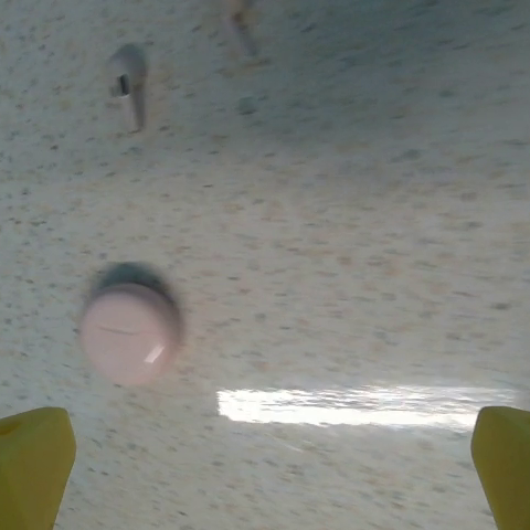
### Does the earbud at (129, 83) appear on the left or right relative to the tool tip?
left

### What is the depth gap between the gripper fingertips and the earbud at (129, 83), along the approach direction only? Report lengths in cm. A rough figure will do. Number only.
13

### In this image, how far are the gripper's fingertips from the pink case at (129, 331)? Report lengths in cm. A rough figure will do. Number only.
12

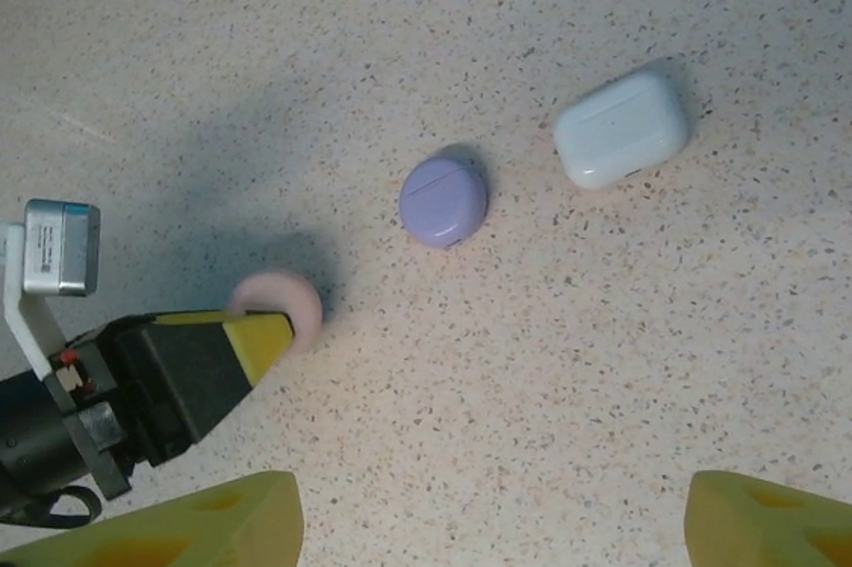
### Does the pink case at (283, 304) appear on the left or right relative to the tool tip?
left

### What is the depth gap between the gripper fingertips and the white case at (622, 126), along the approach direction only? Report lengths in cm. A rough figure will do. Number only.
21

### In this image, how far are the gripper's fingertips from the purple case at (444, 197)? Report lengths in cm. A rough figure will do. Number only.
23

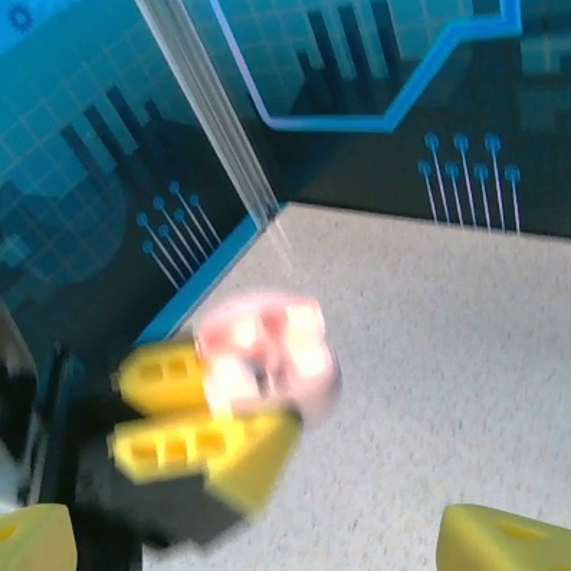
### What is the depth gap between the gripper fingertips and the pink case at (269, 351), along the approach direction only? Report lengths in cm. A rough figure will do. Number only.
11

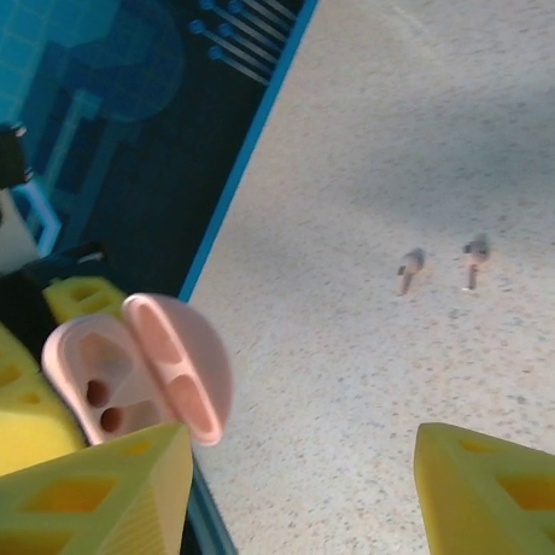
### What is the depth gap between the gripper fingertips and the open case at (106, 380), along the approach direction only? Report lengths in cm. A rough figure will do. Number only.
3

